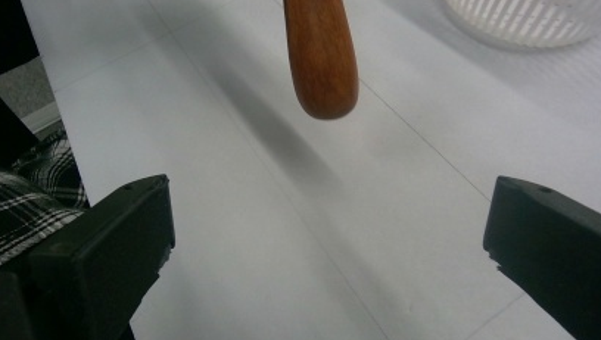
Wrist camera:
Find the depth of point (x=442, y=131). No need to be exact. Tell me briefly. The depth at point (x=442, y=131) is 205 mm.
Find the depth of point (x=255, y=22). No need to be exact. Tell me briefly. The depth at point (x=255, y=22) is 273 mm.
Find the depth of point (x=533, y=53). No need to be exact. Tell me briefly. The depth at point (x=533, y=53) is 226 mm.
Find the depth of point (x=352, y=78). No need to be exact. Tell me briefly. The depth at point (x=352, y=78) is 144 mm.
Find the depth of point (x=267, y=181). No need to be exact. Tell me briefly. The depth at point (x=267, y=181) is 202 mm.
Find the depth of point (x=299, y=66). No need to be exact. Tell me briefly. The depth at point (x=299, y=66) is 141 mm.
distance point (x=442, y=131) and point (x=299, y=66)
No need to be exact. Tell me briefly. The distance from point (x=442, y=131) to point (x=299, y=66) is 113 mm.
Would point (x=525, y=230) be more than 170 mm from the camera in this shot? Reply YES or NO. NO
